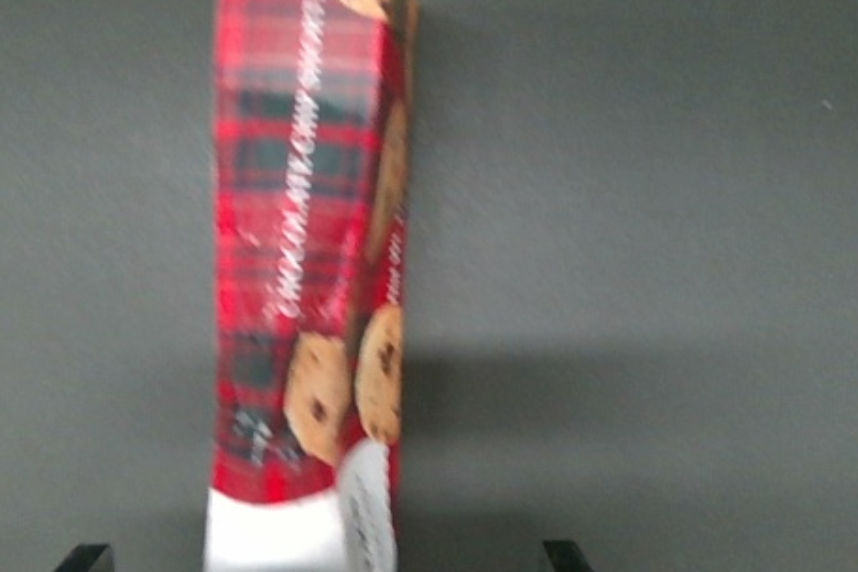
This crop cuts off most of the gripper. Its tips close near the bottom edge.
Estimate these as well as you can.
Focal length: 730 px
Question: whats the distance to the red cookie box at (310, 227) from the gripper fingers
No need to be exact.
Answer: 7 cm

